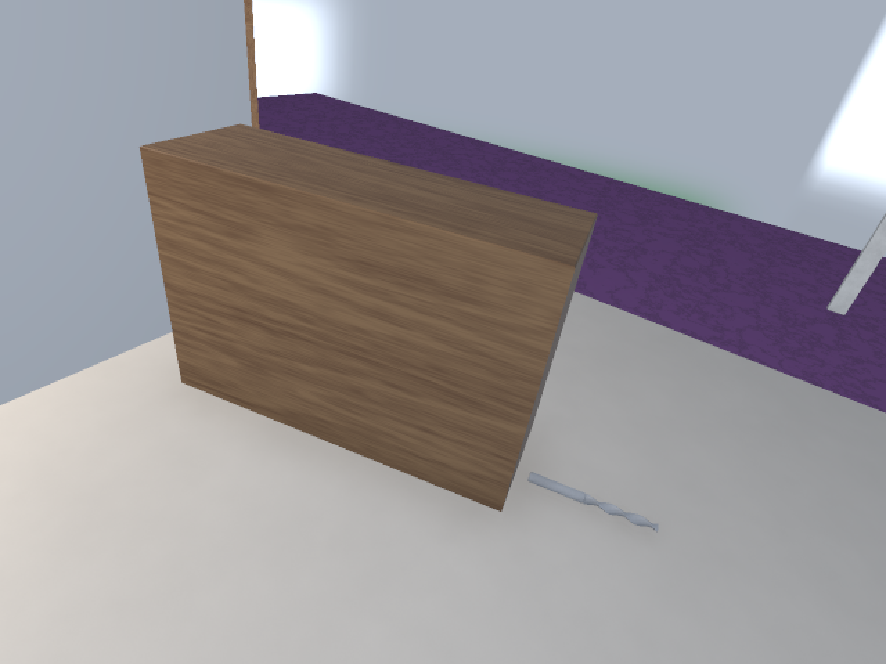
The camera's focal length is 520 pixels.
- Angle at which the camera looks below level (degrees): 33°
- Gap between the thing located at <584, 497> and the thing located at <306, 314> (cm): 0.9 centimeters
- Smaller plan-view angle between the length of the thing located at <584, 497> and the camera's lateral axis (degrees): 23°
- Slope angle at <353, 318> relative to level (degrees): 90°
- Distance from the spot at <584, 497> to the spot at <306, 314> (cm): 21.6 centimeters
